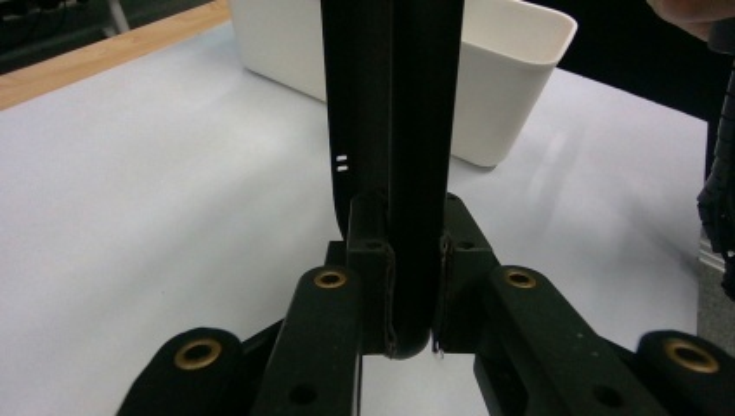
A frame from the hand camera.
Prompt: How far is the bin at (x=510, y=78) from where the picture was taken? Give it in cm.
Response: around 23.4 cm

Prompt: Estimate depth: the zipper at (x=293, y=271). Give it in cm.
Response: I don't see any zipper in this image.

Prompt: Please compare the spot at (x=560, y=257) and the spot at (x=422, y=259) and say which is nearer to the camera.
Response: the spot at (x=422, y=259)

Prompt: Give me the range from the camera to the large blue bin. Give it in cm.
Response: I'd need a view that shows the large blue bin, and this one doesn't.

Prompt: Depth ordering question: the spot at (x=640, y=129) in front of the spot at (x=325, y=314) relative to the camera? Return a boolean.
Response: false

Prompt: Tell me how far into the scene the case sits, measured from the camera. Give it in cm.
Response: around 7.0 cm

